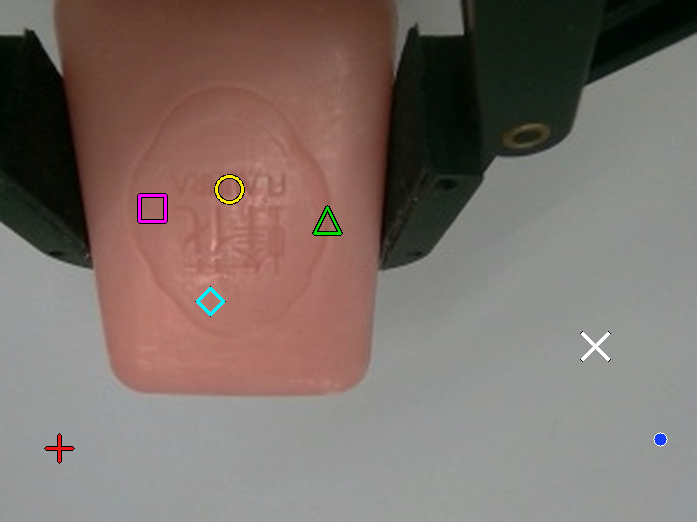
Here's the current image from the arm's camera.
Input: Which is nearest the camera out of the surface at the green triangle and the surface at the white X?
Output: The surface at the green triangle
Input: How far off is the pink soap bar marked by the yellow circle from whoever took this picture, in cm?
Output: About 7.0cm
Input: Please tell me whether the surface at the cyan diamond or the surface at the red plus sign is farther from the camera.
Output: The surface at the red plus sign
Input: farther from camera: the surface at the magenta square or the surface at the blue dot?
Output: The surface at the blue dot
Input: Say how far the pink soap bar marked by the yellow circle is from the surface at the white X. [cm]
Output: About 14.8cm
